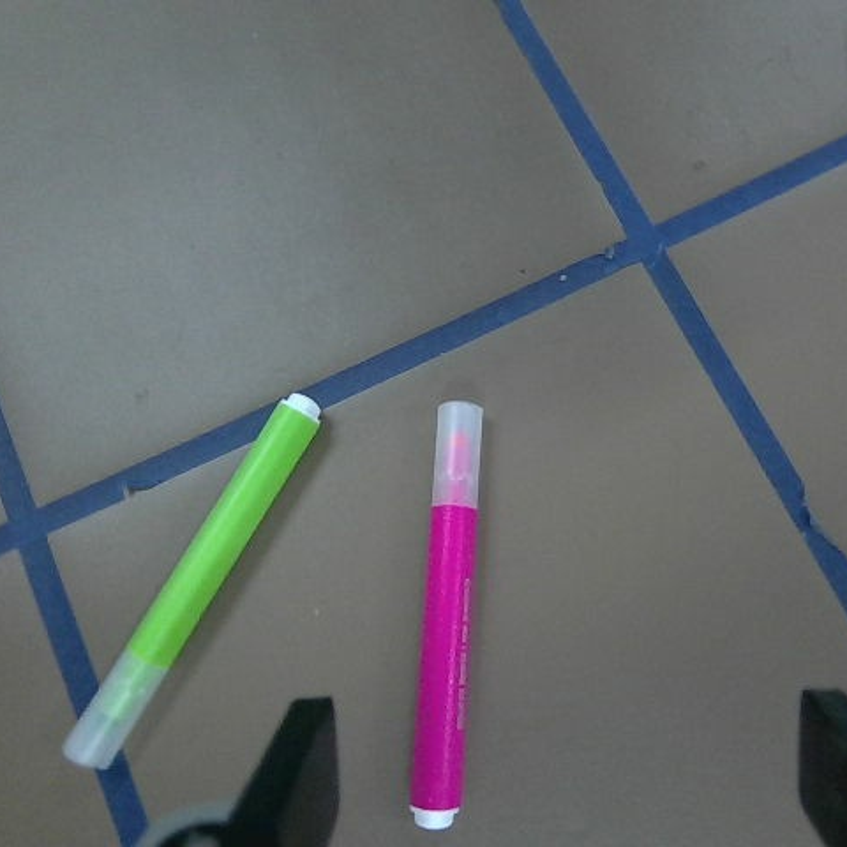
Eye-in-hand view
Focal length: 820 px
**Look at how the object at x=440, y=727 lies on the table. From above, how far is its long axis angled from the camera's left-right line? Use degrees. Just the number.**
86

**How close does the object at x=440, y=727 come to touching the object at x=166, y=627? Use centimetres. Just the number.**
4.0

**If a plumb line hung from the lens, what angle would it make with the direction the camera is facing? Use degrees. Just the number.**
15

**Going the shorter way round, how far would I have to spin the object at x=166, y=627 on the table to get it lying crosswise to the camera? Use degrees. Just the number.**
60

